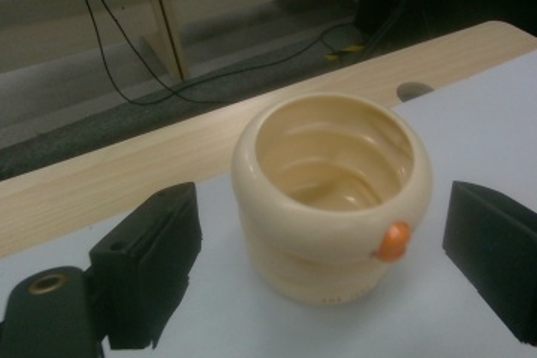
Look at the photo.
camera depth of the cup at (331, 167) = 21.0 centimetres
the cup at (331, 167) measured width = 8.9 centimetres
